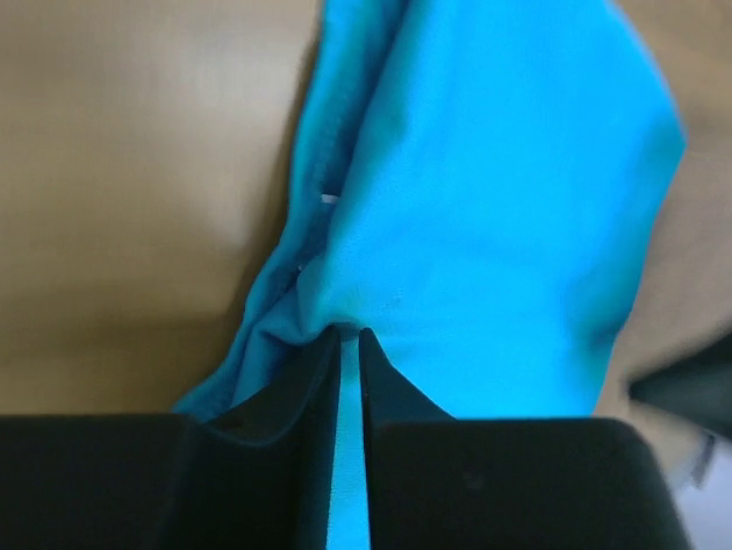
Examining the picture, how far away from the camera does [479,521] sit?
29 millimetres

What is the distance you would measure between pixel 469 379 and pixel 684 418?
9.7 cm

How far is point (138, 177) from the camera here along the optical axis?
0.111 meters

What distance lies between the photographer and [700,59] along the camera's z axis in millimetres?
260

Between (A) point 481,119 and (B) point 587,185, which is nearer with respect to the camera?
(A) point 481,119

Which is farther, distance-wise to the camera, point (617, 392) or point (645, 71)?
point (617, 392)

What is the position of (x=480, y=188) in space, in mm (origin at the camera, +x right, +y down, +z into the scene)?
(44, -33, 176)

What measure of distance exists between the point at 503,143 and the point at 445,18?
0.186 ft

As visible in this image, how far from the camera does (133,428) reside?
0.033 meters

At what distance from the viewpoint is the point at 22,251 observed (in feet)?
0.334

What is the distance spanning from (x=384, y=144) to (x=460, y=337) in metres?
0.097

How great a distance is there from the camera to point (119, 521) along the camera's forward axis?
29mm

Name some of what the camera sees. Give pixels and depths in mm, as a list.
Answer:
- teal t-shirt [490, 193]: 181 mm

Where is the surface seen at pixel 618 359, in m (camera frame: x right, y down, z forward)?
(0.189, 0.064, 0.337)

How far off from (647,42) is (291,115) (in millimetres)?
198

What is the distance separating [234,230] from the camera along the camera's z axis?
130 mm

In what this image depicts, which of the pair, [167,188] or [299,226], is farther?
[299,226]

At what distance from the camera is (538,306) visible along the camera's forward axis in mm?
234
